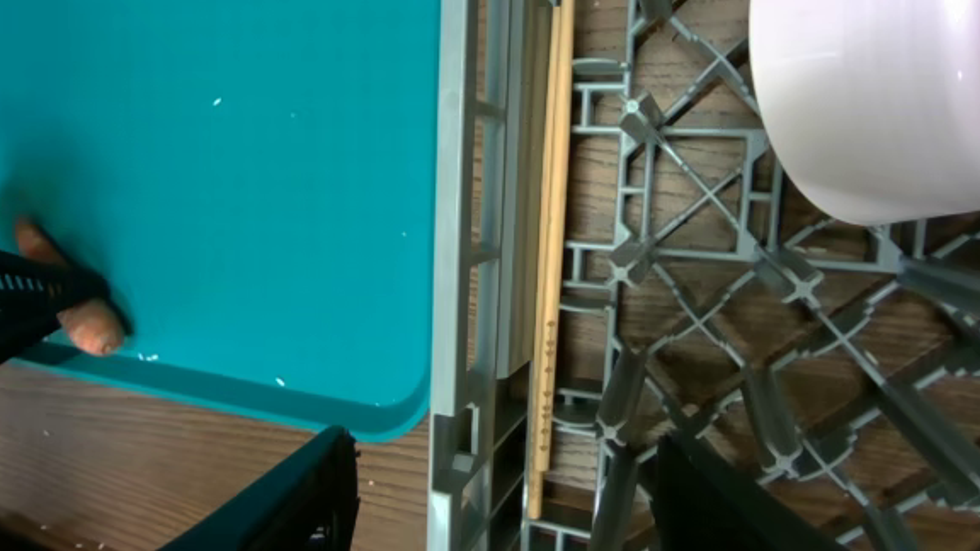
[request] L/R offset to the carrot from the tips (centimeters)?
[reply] Left: 27.4 cm
